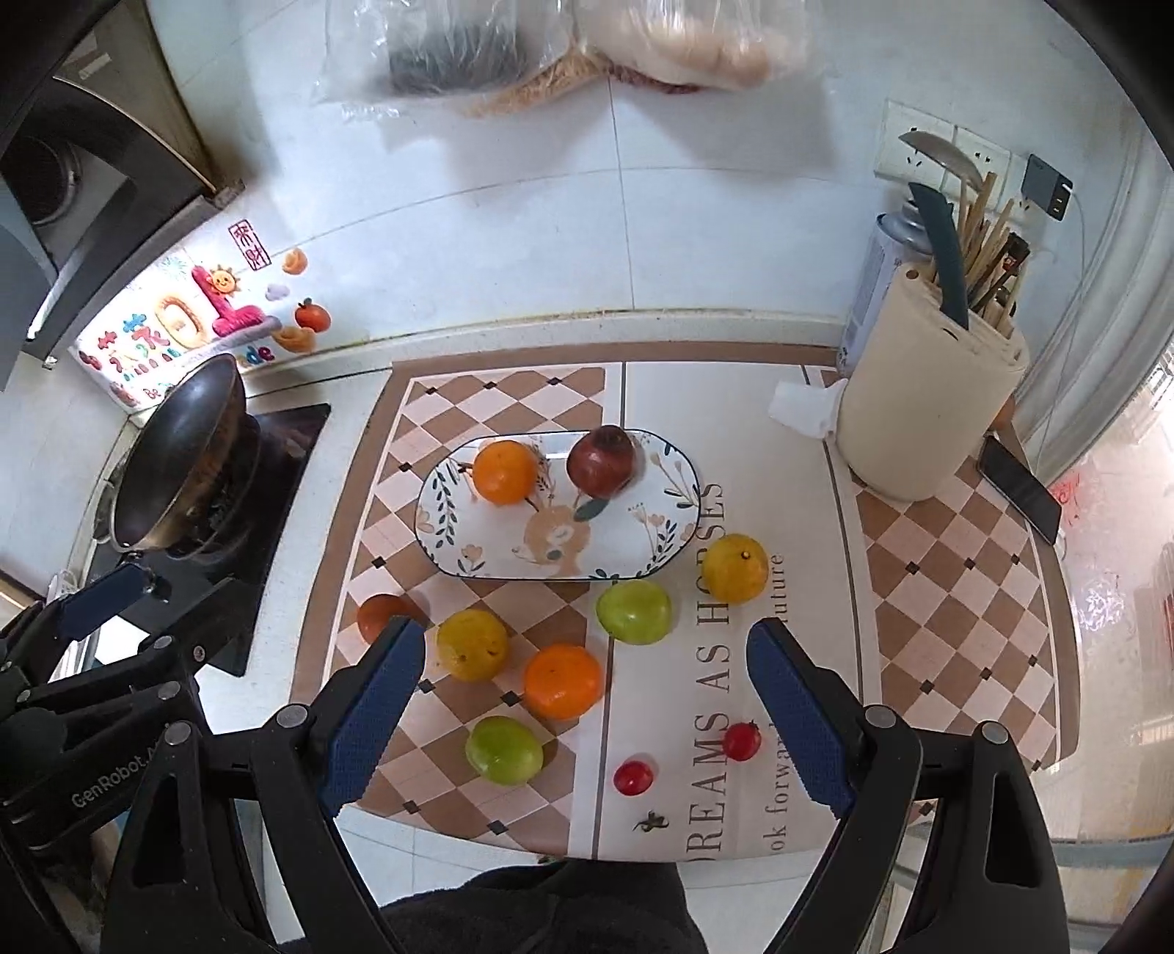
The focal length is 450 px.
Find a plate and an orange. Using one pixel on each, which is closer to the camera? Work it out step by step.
Plate: pixel (564, 534), depth ≈ 42.6 cm
Orange: pixel (564, 677), depth ≈ 32.4 cm
Comparison: 32.4 < 42.6
Closer to the camera: orange
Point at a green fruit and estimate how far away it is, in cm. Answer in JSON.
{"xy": [503, 750], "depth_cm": 29.7}
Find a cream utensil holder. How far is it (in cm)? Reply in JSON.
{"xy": [927, 389], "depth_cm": 28.5}
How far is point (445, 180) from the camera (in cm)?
36.7
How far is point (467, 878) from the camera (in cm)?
84.4
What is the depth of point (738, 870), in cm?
77.1
